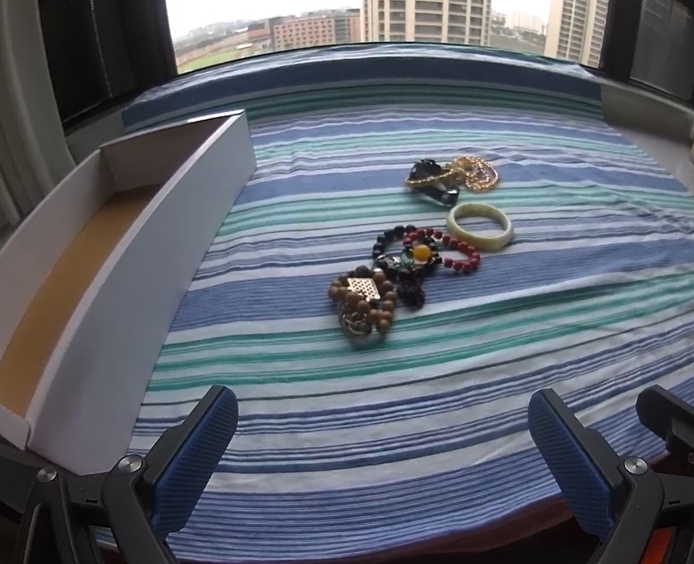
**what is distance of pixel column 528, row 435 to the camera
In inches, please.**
Depth: 8.2 in.

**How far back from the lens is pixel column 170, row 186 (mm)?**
Depth: 307 mm.

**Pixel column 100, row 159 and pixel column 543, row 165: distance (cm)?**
It's about 77.4 cm.

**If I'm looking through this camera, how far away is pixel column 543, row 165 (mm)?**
Estimated at 487 mm.

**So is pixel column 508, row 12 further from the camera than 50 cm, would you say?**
yes

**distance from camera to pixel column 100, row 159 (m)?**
I'd say 0.478 m.

